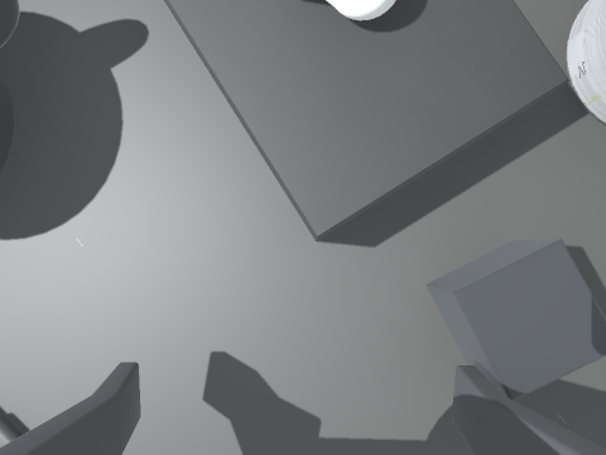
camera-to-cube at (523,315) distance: 6.1 in
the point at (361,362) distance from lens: 7.6 in
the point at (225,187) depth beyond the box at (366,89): 1.5 in
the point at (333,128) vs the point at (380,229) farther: the point at (380,229)
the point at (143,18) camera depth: 8.0 in
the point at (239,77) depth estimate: 6.3 in
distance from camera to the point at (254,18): 6.4 in
